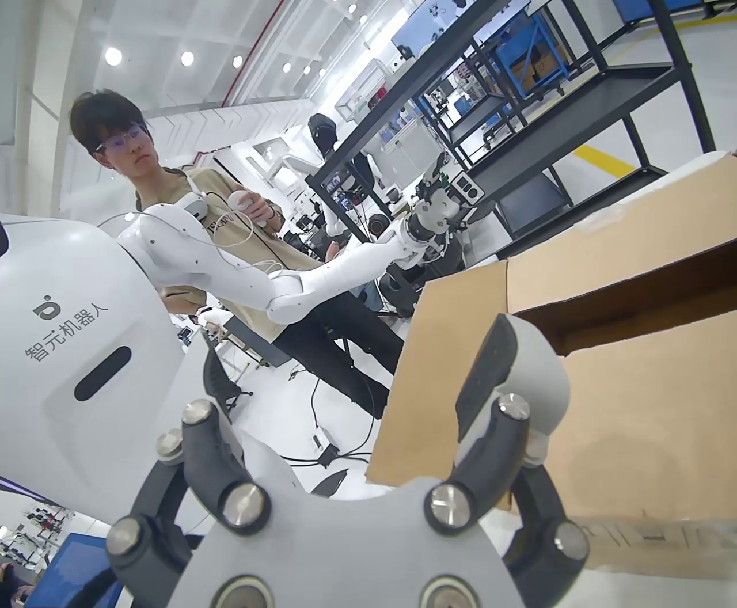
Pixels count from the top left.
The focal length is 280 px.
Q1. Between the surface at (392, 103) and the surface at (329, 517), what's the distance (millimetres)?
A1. Best guess: 802 mm.

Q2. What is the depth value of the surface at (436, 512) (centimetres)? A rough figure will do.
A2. Looks like 6 cm.

